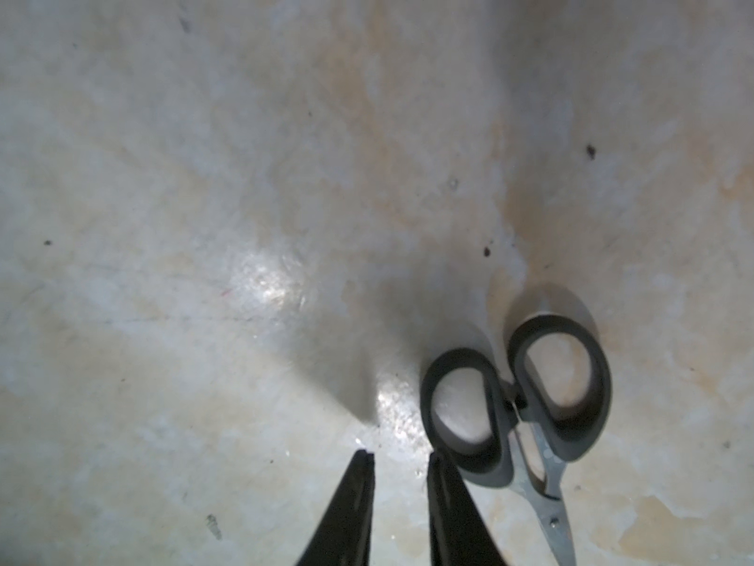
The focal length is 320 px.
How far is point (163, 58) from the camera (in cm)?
7.5
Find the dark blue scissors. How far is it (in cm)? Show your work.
Location: (494, 466)
Edges: (420, 410), (590, 447)
Apparent span = sqrt((590 - 420)^2 + (447 - 410)^2) = 174 px
Physical span ≈ 5.8 cm
Distance from the camera = focal length * physical span / apparent span = 320 * 5.8 / 174 = 10.7 cm
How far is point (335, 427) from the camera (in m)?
0.106
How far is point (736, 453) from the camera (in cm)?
11.4
